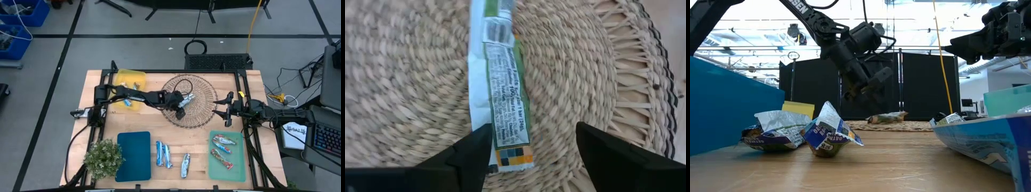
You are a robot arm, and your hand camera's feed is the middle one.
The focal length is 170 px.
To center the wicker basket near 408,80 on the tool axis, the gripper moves 9 cm to the left and 2 cm up.
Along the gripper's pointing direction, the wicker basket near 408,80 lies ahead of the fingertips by 3 cm.
